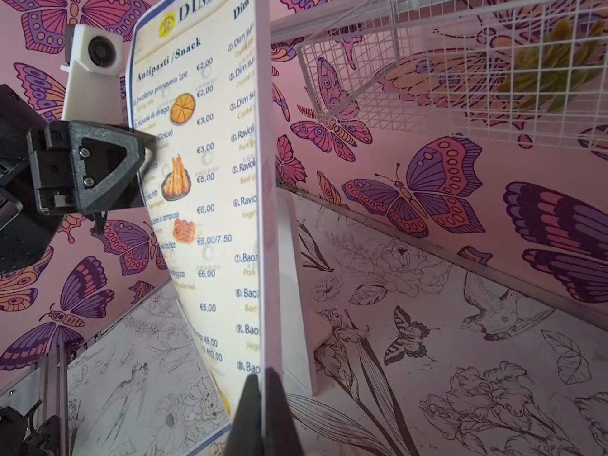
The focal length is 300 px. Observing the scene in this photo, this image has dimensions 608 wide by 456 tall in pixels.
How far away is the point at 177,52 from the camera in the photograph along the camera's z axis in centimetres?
16.4

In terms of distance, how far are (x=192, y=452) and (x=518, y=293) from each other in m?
0.540

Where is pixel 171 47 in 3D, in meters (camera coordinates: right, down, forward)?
(-0.080, -0.101, 0.170)

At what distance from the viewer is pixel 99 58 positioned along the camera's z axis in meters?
0.221

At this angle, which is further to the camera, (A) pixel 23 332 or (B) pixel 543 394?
(A) pixel 23 332

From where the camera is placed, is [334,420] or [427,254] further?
[427,254]

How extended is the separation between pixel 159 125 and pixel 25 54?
64.2 centimetres

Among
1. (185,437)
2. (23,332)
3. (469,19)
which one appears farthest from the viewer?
(23,332)

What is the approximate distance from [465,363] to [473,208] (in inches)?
8.52

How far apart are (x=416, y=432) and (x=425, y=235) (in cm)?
33.2

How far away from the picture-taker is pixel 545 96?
0.362 meters

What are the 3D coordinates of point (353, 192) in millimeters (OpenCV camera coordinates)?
(108, -79, 731)

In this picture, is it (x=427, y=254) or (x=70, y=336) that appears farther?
(x=70, y=336)

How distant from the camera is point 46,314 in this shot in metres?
0.684

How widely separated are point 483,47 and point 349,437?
1.577 feet

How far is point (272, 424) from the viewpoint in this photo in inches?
2.87

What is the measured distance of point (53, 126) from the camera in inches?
7.51

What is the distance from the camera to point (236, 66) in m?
0.137

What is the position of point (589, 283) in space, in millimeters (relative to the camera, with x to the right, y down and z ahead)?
(369, 67, 463)

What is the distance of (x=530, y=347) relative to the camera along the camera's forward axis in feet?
1.477

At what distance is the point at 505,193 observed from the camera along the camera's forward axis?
0.470 metres

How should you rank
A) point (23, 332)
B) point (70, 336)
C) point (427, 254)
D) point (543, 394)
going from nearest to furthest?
point (543, 394), point (427, 254), point (23, 332), point (70, 336)

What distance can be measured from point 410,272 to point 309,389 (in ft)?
0.861
